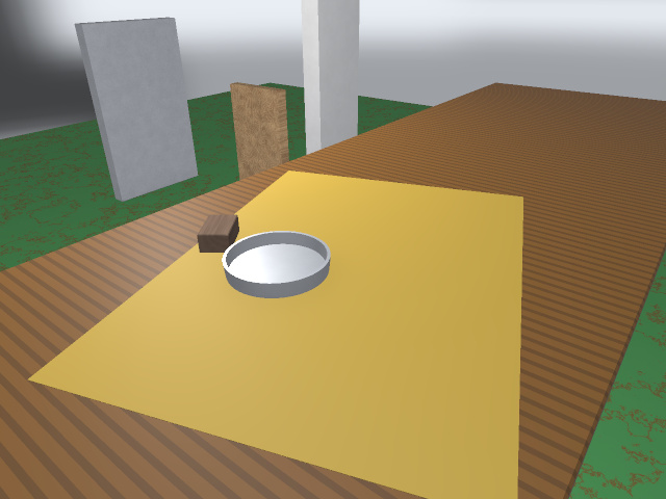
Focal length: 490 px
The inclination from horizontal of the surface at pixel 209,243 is 90 degrees.
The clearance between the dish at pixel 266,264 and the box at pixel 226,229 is 1.1 cm.
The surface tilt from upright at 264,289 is 5 degrees.
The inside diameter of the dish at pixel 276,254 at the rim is 9.8 cm.
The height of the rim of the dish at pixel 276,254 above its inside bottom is 1.4 cm.
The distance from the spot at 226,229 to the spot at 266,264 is 6.6 cm.
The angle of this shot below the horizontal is 29 degrees.
